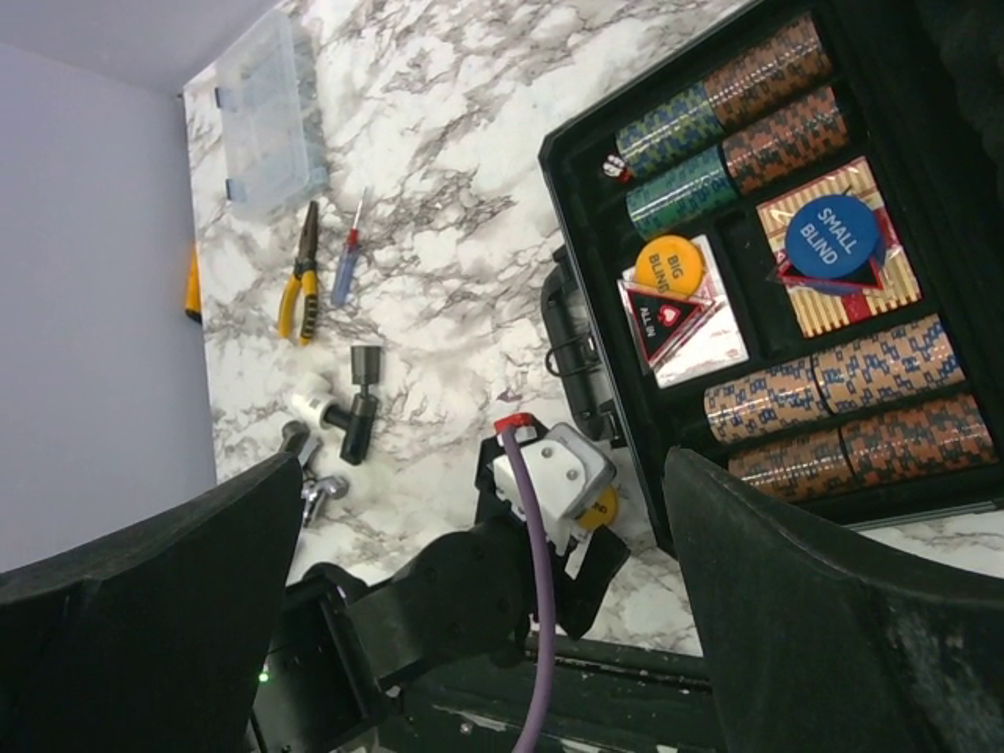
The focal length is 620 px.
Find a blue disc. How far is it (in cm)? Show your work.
Position in the image: (832, 239)
Edges: (815, 199), (847, 274)
Apparent size = √((847 - 815)² + (274 - 199)²) = 82 px
Physical size ≈ 4.8 cm
Distance from the camera = focal length × physical size / apparent size = 620 × 4.8 / 82 = 36.3 cm
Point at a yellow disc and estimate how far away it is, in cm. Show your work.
Position in the image: (670, 262)
Edges: (637, 260), (703, 268)
Apparent size = √((703 - 637)² + (268 - 260)²) = 66 px
Physical size ≈ 4.6 cm
Distance from the camera = focal length × physical size / apparent size = 620 × 4.6 / 66 = 43.2 cm
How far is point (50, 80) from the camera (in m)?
0.792
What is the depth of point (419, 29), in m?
0.600
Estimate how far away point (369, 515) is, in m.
0.667
